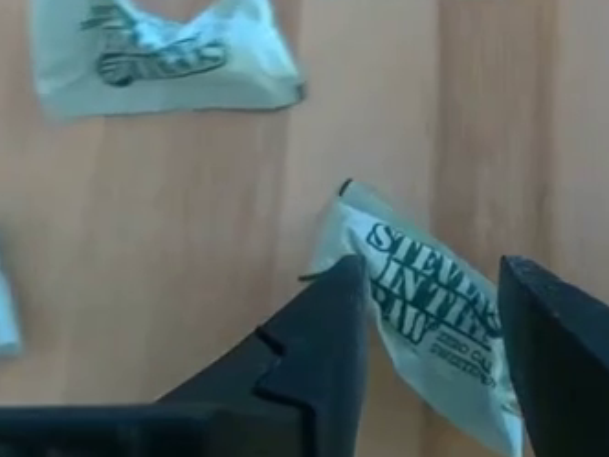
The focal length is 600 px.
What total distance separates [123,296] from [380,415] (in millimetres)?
59

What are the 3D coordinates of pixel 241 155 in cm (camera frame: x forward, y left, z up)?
(13.0, 1.3, 1.6)

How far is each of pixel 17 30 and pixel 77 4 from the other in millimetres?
28

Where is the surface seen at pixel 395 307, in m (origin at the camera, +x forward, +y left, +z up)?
(0.110, -0.017, -0.014)

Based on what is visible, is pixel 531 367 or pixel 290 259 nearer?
pixel 531 367

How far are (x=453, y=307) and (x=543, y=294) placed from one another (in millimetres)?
25

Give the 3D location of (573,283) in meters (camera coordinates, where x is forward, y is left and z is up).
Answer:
(0.110, -0.052, -0.011)

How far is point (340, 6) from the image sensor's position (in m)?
0.127

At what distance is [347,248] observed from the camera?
4.47 inches

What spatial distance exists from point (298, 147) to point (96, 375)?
6.3 centimetres

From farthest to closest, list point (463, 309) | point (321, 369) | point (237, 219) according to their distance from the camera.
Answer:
point (237, 219), point (463, 309), point (321, 369)

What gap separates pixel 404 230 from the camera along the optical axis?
0.376ft

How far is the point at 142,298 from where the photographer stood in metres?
0.133

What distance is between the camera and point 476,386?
10.6 centimetres

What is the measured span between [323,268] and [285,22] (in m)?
0.055

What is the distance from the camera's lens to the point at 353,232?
0.113 m

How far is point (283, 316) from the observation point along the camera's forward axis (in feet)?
0.269

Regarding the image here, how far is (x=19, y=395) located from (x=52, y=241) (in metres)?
0.033

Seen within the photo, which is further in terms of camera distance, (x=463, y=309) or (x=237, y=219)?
(x=237, y=219)

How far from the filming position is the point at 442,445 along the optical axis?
11.4cm

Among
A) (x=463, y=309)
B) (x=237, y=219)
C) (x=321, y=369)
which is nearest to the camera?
(x=321, y=369)

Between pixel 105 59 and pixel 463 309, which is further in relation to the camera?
pixel 105 59

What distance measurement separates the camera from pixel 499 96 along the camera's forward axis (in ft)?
0.383
